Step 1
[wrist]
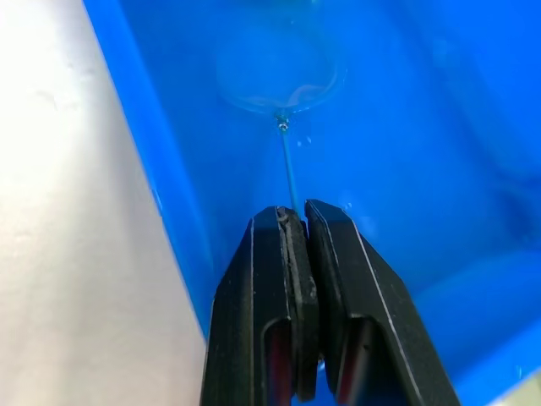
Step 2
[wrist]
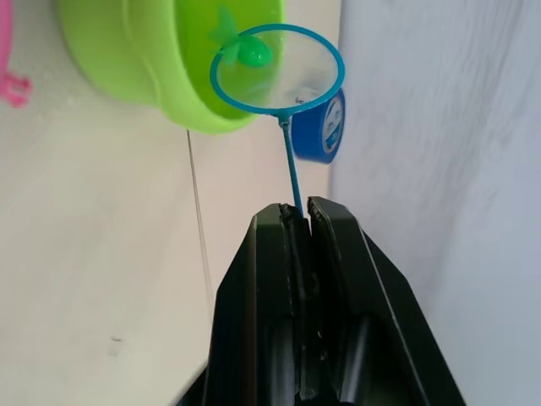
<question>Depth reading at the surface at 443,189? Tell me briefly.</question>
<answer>Roughly 0.65 metres.</answer>
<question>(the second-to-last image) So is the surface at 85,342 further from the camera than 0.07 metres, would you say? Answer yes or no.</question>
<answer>Yes</answer>
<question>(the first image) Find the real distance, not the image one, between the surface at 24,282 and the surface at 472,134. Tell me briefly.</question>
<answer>Around 0.24 metres.</answer>
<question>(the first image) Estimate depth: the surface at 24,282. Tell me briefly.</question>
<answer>About 0.15 metres from the camera.</answer>
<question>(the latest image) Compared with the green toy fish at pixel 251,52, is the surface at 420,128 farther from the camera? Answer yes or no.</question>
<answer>Yes</answer>
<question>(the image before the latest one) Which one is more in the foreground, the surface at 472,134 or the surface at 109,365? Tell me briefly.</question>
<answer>That would be the surface at 109,365.</answer>
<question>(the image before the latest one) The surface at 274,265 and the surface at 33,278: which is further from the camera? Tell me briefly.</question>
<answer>The more distant is the surface at 33,278.</answer>
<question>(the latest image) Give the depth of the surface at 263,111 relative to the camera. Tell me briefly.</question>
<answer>Roughly 0.15 metres from the viewpoint.</answer>
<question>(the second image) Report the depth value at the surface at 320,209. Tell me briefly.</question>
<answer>That's 0.08 metres.</answer>
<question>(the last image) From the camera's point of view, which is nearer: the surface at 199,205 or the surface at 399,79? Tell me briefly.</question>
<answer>The surface at 199,205 is closest.</answer>
